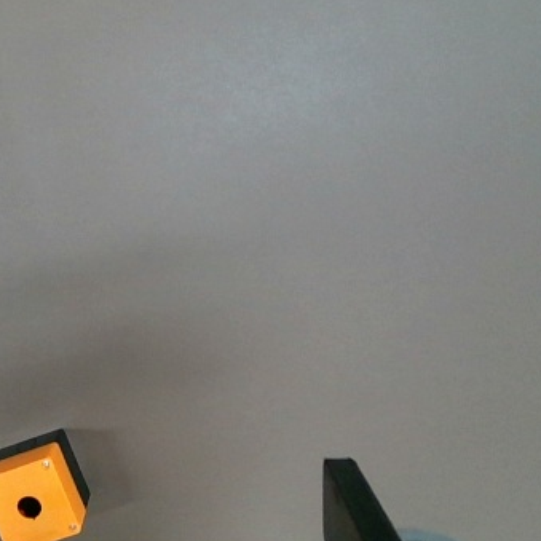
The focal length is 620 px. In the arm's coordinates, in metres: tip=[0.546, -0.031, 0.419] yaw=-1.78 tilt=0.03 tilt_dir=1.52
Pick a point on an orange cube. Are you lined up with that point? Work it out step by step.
Orange cube: pixel (34, 497)
Where the gripper would land: (181, 253)
Offset right in the image ≈ -0.134 m
Offset up in the image ≈ -0.211 m
Image right, in the arm's axes = (cos(yaw), sin(yaw)) = (cos(-1.78), sin(-1.78)) = (-0.208, -0.978)
Image up, in the arm's axes = (-sin(yaw), cos(yaw)) = (0.978, -0.208)
Move = offset right × image right + offset up × image up = -0.134 × (-0.208, -0.978) + (-0.211) × (0.978, -0.208) = (-0.178, 0.175) m
Goal = tip + move = (0.546, -0.031) + (-0.178, 0.175) = (0.368, 0.144) m
Distance to move = √((-0.178)² + 0.175²) = 0.250 m
Lined up (within 0.02 m)? 0.250 ≥ 0.02, so no
